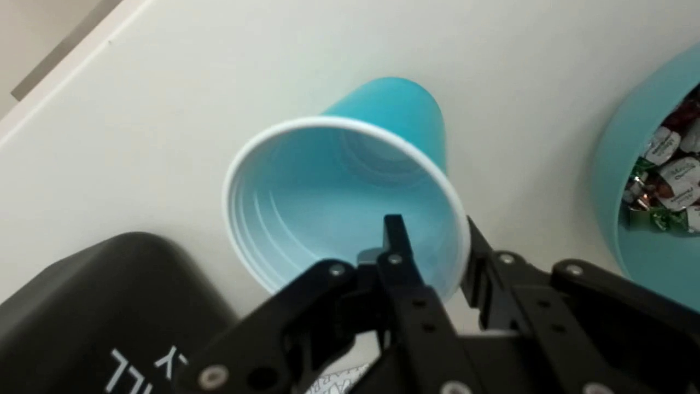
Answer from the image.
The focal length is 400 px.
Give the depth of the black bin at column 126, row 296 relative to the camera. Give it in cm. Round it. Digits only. 24
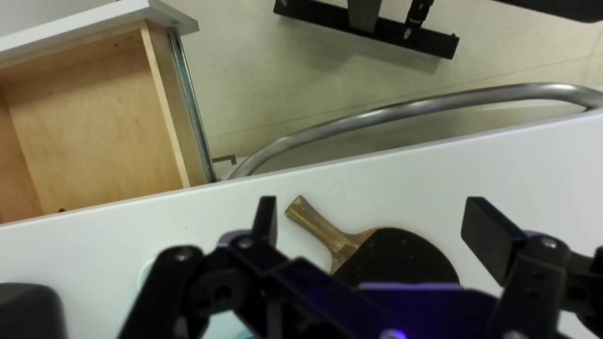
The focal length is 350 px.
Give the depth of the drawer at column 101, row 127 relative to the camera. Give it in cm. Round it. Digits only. 65
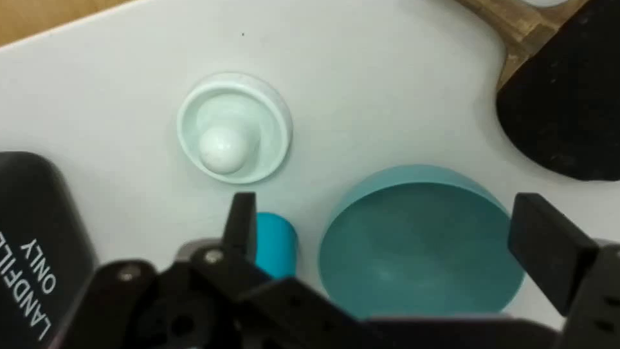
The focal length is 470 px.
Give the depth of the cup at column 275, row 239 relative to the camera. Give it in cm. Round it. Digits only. 45
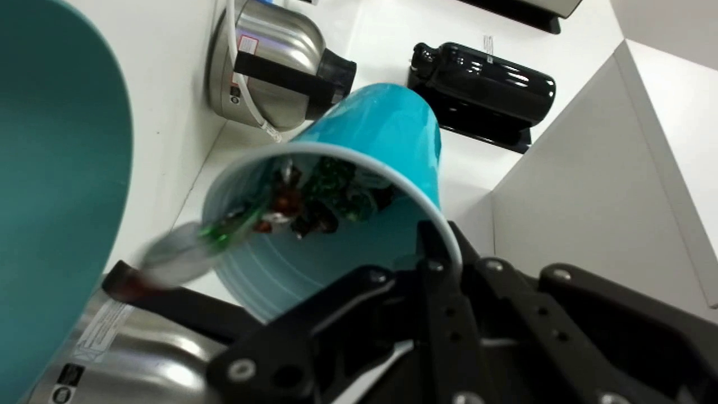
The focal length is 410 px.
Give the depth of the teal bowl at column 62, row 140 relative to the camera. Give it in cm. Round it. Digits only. 20
